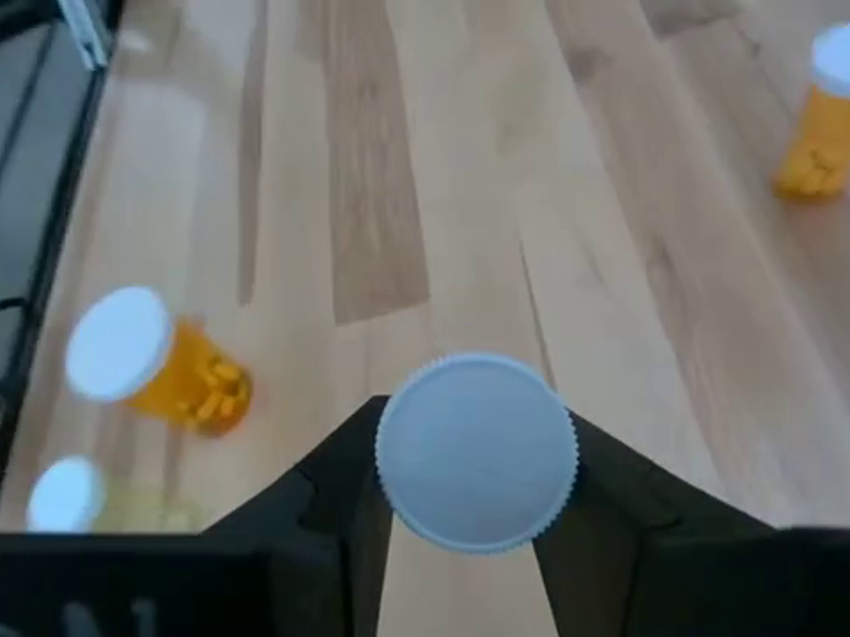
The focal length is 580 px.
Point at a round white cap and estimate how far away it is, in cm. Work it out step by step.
Location: (475, 436)
Opposite edges: (407, 384), (548, 526)
Apparent span = sqrt((548 - 407)**2 + (526 - 384)**2) = 200 px
True span ~ 2.6 cm
Depth = focal length * true span / apparent span = 580 * 2.6 / 200 = 7.5 cm
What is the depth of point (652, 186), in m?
0.24
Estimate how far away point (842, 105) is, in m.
0.18
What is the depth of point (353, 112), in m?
0.33
